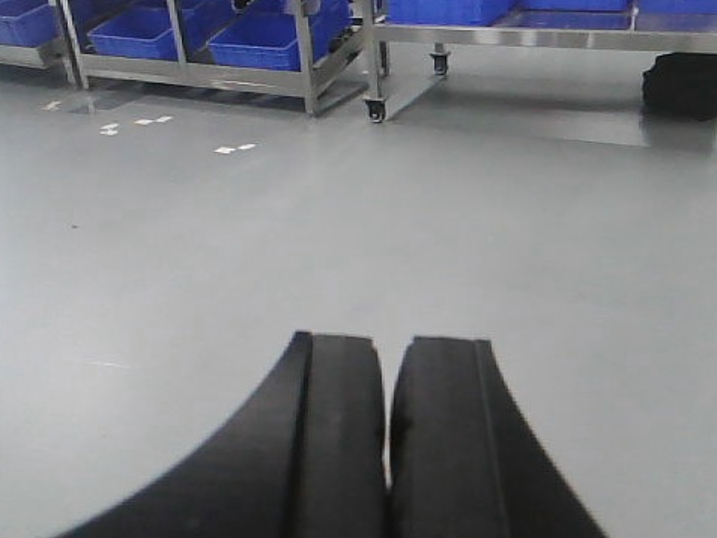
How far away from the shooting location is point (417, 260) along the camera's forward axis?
75.91 inches

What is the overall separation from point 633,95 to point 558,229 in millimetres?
1204

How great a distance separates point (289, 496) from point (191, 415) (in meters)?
1.45

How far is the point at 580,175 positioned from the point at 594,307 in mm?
753

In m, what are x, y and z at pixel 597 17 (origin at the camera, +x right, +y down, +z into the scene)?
(0.855, -0.901, 2.610)

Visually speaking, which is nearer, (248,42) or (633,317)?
(633,317)

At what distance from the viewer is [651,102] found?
2789 millimetres

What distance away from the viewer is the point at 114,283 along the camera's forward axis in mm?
1932

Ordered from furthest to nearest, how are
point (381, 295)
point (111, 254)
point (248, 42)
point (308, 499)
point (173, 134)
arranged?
point (248, 42), point (173, 134), point (111, 254), point (381, 295), point (308, 499)

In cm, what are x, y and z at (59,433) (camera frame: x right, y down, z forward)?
(-57.1, 31.3, 145.8)

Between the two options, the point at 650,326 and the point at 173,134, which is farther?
the point at 173,134

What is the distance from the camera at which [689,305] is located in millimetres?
1673

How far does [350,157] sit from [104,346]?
46.55 inches

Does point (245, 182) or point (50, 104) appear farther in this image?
point (50, 104)

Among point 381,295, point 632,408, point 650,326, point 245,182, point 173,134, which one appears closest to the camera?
point 632,408

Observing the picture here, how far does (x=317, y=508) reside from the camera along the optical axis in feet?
0.28

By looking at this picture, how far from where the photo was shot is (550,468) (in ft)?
0.30

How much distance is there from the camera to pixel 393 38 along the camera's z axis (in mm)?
2733

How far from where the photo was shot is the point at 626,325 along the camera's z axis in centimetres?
162.6

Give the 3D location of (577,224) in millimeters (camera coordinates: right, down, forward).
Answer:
(604, -122, 2038)

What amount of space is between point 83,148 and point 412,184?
1330 millimetres

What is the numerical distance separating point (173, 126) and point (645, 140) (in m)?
1.80

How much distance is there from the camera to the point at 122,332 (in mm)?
1734
